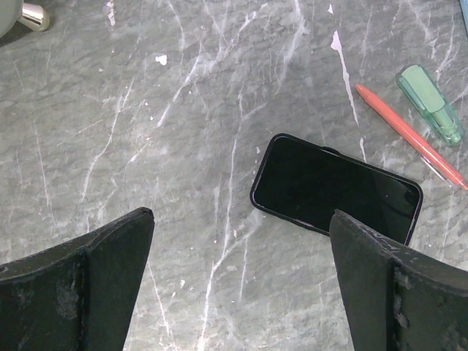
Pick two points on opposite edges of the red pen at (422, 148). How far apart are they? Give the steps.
Physical span: about 14.4 cm
Edge pixels: (356, 85), (466, 190)
Span in the image = sqrt((466 - 356)^2 + (190 - 85)^2) = 152 px
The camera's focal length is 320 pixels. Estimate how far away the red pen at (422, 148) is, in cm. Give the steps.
Distance = focal length * physical span / span in the image = 320 * 14.4 / 152 = 30.3 cm
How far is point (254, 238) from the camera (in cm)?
29.9
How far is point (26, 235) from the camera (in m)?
0.30
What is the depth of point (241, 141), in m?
0.31
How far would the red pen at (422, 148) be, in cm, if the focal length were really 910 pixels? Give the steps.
Distance = focal length * physical span / span in the image = 910 * 14.4 / 152 = 86.2 cm
